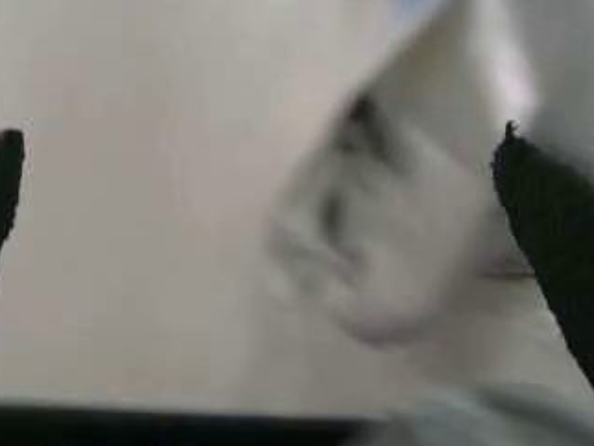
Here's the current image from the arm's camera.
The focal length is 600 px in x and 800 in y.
Q1. The spot at pixel column 543, row 107 — depth?
A1. 461 mm

Q2. The spot at pixel column 388, row 367 — depth?
A2. 619 mm

Q3. The spot at pixel column 397, row 382 — depth?
A3. 628 mm

Q4. The spot at pixel column 107, row 131 — depth?
A4. 459 mm

Q5. The spot at pixel column 543, row 251 — depth?
A5. 121 mm

Q6. The spot at pixel column 72, row 198 — depth?
A6. 478 mm

Q7. distance camera the spot at pixel column 347, row 341
A7. 594 mm

